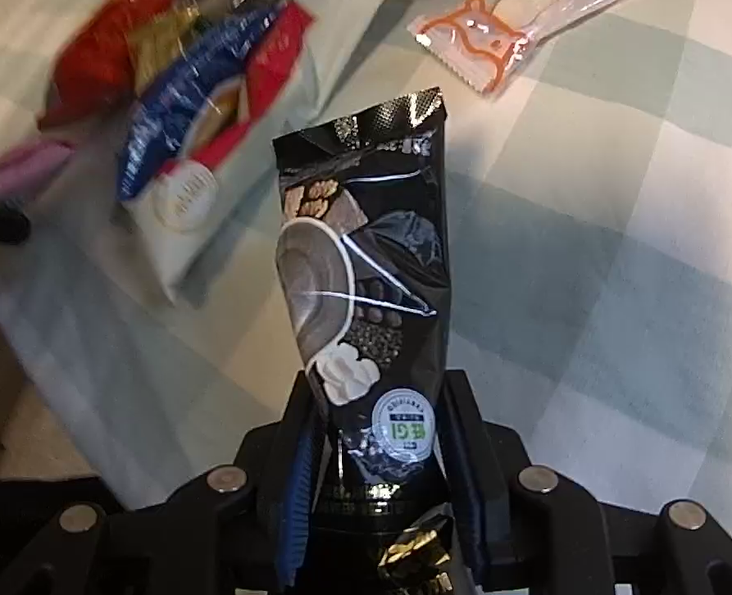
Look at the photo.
In the real scene, the spot at pixel (729, 378) and the orange bear at (506, 34) are separated by 152 mm, point to point.
The camera's distance to the black snack packet at (366, 297) comes out to 107 mm.
In this photo, of the orange bear at (506, 34) and the spot at pixel (423, 156), the one closer to the camera is the spot at pixel (423, 156).
The direct distance between the spot at pixel (423, 156) and the black snack packet at (366, 297) works out to 36 mm.
From where the picture was taken, the spot at pixel (666, 461) is about 124 mm away.
